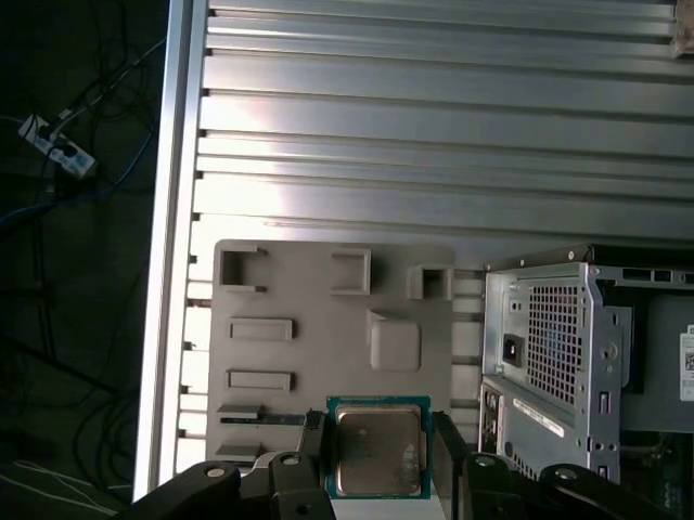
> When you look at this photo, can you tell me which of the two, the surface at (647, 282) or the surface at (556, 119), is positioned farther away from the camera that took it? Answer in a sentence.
As for the surface at (647, 282) and the surface at (556, 119), the farther away is the surface at (556, 119).
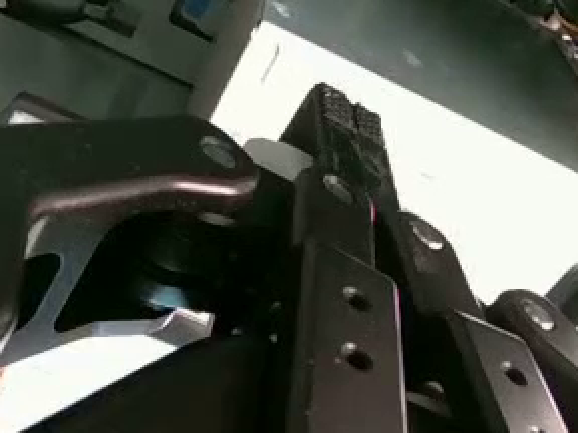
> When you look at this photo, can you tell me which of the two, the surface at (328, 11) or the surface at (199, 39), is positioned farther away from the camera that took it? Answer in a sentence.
As for the surface at (328, 11) and the surface at (199, 39), the farther away is the surface at (199, 39).
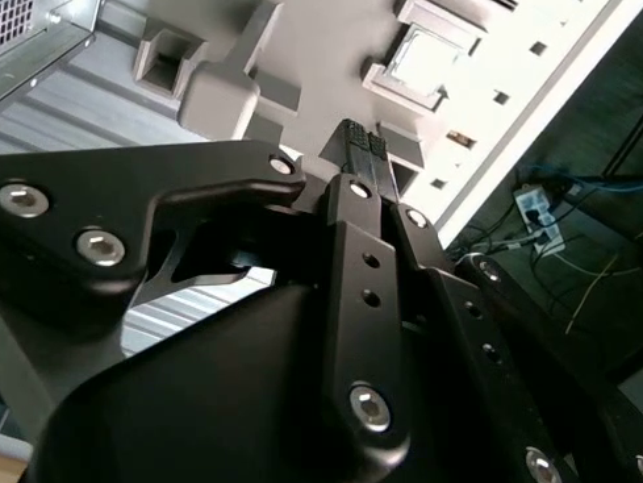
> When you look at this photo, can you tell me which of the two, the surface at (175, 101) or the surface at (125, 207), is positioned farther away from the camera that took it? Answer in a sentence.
As for the surface at (175, 101) and the surface at (125, 207), the farther away is the surface at (175, 101).
